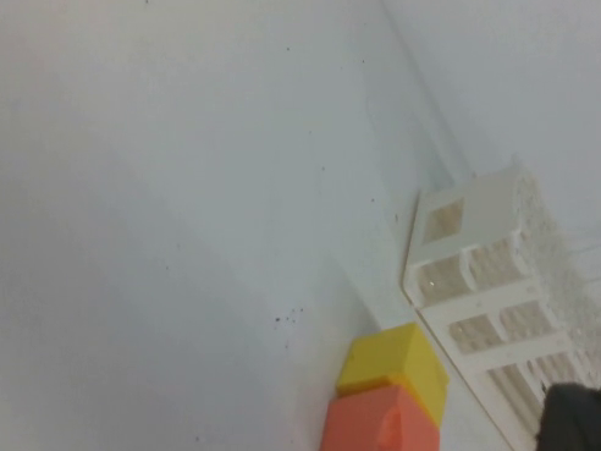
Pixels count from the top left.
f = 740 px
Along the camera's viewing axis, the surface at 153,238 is 26.0 centimeters out.
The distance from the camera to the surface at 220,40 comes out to 36.1 centimeters.
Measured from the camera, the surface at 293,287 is 31.9 centimeters away.
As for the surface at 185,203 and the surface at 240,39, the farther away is the surface at 240,39.
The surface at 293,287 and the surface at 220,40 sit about 12.7 centimeters from each other.
